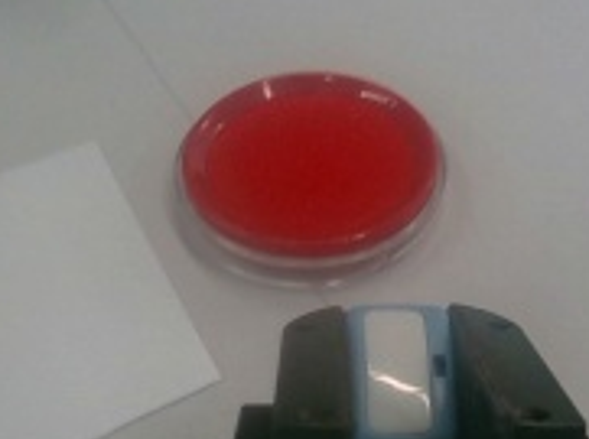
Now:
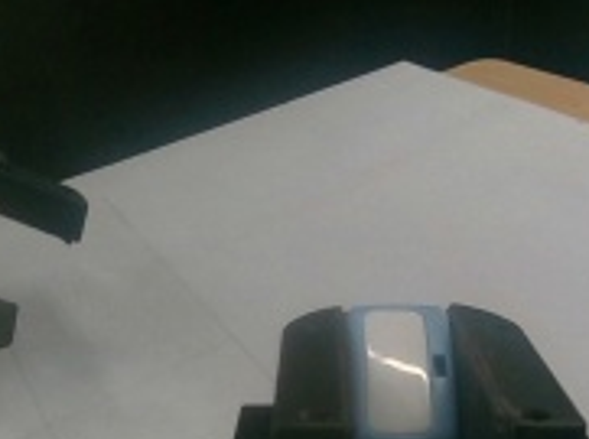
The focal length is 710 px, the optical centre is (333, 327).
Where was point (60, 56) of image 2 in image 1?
out of view
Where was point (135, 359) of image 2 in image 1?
out of view
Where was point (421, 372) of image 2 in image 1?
moved
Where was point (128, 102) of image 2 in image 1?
out of view
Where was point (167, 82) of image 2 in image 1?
out of view
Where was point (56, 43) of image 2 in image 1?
out of view
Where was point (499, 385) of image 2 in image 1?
on the gripper
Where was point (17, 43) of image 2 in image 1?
out of view
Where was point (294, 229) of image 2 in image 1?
out of view
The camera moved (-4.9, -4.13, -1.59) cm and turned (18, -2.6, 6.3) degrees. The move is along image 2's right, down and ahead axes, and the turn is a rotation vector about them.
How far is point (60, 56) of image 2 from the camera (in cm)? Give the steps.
Same point in image 1: out of view, so can't triangulate
Estimated depth ~ 112.3 cm
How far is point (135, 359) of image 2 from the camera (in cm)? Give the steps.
Same point in image 1: out of view, so can't triangulate
Estimated depth ~ 33.8 cm
